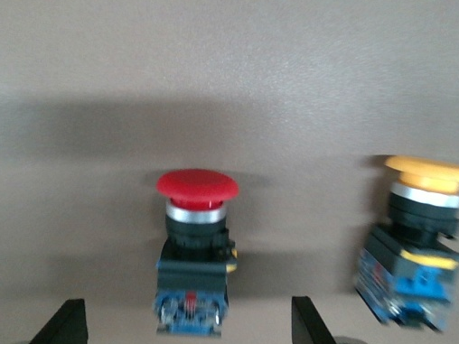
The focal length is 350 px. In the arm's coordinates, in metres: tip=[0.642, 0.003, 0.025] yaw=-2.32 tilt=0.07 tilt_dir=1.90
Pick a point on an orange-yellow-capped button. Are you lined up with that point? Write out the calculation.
Orange-yellow-capped button: at (420, 246)
Going straight down, the gripper lands at: (189, 301)
Offset right in the image ≈ 0.104 m
Offset up in the image ≈ 0.028 m
Image right, in the arm's axes = (cos(yaw), sin(yaw)) = (cos(-2.32), sin(-2.32)) = (-0.681, -0.732)
Image up, in the arm's axes = (-sin(yaw), cos(yaw)) = (0.732, -0.681)
Move = offset right · image right + offset up · image up = 0.104 · (-0.681, -0.732) + 0.028 · (0.732, -0.681) = (-0.050, -0.095) m
Goal = tip + move = (0.642, 0.003) + (-0.050, -0.095) = (0.592, -0.092) m
Length of the move = √((-0.050)² + (-0.095)²) = 0.107 m
Lined up (within 0.02 m)? 0.107 ≥ 0.02, so no
